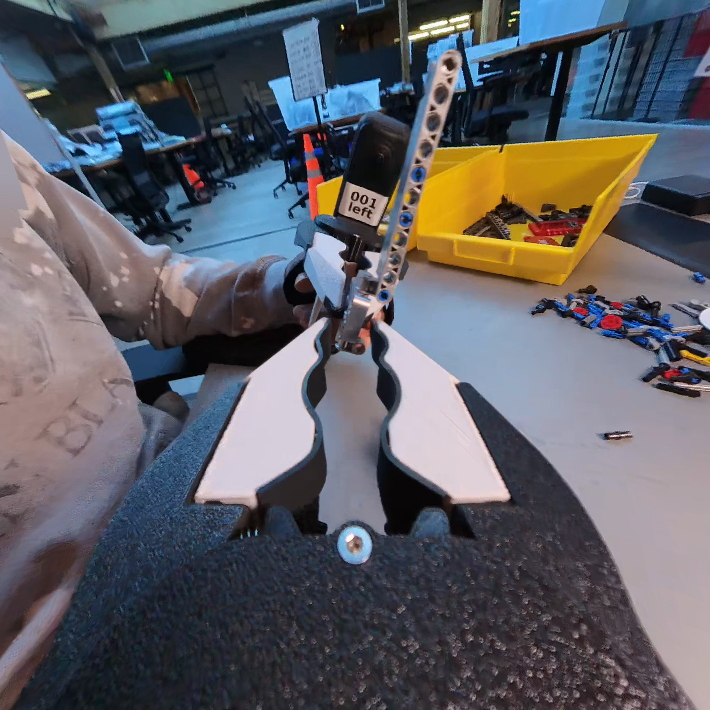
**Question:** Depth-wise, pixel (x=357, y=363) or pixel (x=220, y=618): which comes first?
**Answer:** Pixel (x=220, y=618).

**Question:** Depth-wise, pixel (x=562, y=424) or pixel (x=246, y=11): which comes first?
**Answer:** Pixel (x=562, y=424).

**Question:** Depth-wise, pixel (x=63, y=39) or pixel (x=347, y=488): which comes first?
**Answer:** Pixel (x=347, y=488).

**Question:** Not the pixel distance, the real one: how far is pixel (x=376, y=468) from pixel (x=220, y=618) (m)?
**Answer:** 0.195m.

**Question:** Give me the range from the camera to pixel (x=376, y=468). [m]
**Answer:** 0.229m.

